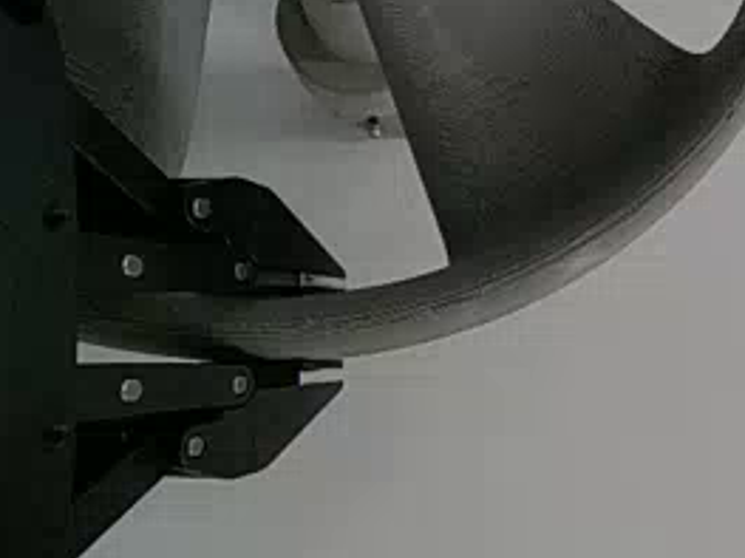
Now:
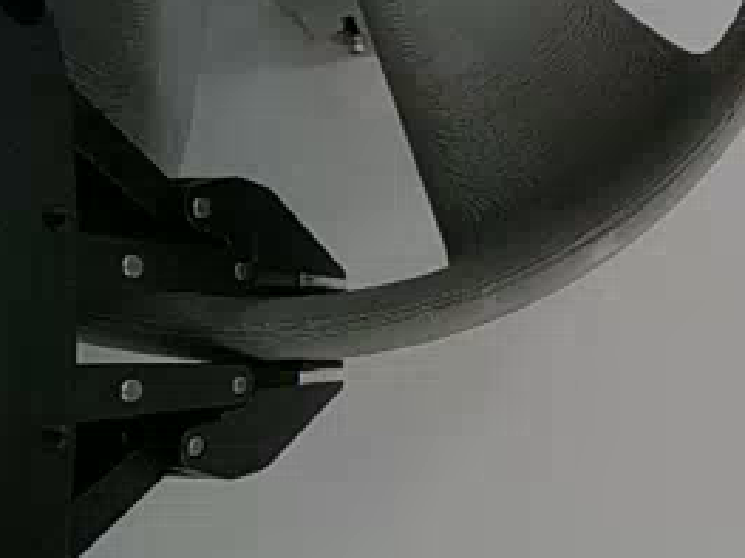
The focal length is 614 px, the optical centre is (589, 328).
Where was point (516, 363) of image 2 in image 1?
[472, 376]
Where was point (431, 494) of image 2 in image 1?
[397, 470]
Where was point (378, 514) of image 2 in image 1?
[353, 482]
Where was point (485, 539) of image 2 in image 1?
[435, 510]
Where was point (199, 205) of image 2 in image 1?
on the gripper
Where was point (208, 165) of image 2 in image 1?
hidden
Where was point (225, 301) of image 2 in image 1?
on the gripper
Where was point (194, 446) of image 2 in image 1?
on the gripper
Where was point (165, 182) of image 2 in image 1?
on the gripper
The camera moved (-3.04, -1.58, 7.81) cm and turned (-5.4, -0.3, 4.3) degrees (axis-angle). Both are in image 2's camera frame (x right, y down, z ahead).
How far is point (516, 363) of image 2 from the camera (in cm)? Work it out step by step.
In image 1: (472, 376)
Lens distortion: small
Corrected for the turn = (472, 376) rotated by (5.4, 0.3, -4.3) degrees = (477, 327)
Disparity in x = 477 - 516 = -39 px
Pixels from centre = 477 - 589 = -112 px
Depth = (focal length * move right - pixels from centre * move ahead) / disparity = (614 * (-3.04) - (-112) * 7.81) / (-39) = (-1866.56 - (-874.72)) / (-39) = -991.84 / (-39) = 25.4 cm
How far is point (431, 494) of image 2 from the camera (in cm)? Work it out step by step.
In image 1: (397, 470)
Lens distortion: small
Corrected for the turn = (397, 470) rotated by (5.4, 0.3, -4.3) degrees = (413, 424)
Disparity in y = 424 - 494 = -70 px
Pixels from centre = 424 - 328 = 96 px
Depth = (focal length * move down - pixels from centre * move ahead) / disparity = (614 * (-1.58) - 96 * 7.81) / (-70) = (-970.12 - 749.76) / (-70) = -1719.88 / (-70) = 24.6 cm
